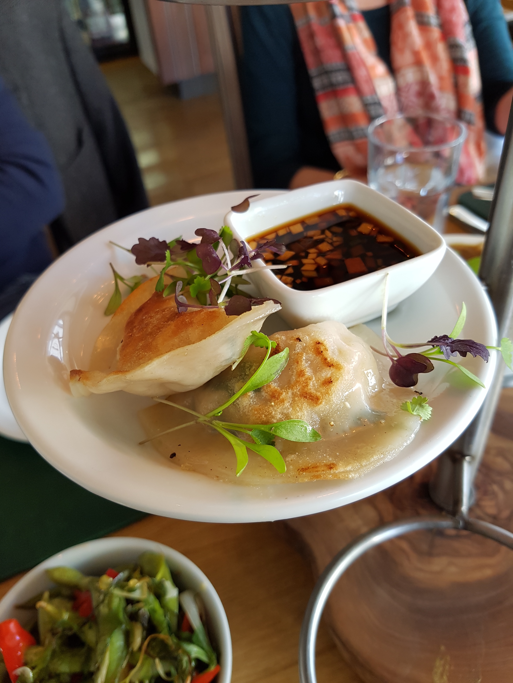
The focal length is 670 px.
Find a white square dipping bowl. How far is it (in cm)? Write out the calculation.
Pixel: (357, 288)
Endpoints: (226, 225), (435, 268)
Size in pixels = √((435 − 226)² + (268 − 225)²) = 213 px
Physical size ≈ 8.2 cm
Depth = focal length × physical size ÷ size in pixels = 670 × 8.2 ÷ 213 = 25.8 cm
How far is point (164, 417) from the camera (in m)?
0.239
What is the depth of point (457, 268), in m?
0.260
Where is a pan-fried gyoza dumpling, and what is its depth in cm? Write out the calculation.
Pixel: (295, 393)
Endpoints: (148, 434), (410, 393)
Size in pixels = √((410 − 148)² + (434 − 393)²) = 265 px
Physical size ≈ 8.9 cm
Depth = focal length × physical size ÷ size in pixels = 670 × 8.9 ÷ 265 = 22.5 cm
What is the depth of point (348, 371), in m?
0.228
